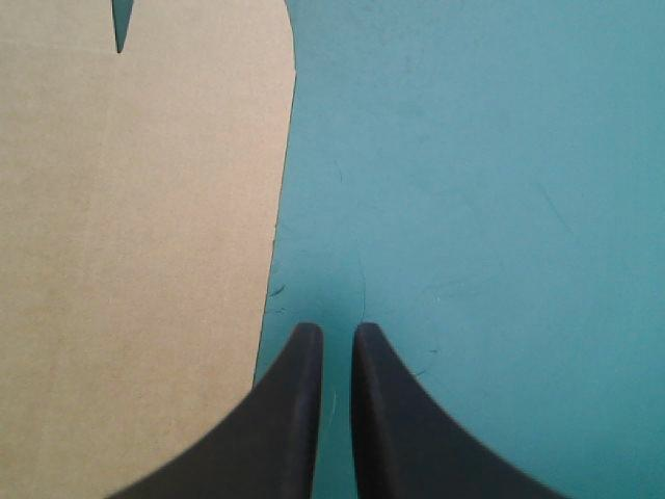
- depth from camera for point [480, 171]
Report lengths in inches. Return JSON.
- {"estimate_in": 11.4}
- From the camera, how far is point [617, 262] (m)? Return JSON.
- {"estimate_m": 0.282}
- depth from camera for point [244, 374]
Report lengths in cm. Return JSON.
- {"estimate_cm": 26.9}
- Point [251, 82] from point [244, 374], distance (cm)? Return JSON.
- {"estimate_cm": 16.3}
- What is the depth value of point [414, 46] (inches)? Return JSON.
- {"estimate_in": 11.9}
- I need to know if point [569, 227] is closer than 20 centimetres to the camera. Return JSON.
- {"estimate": false}
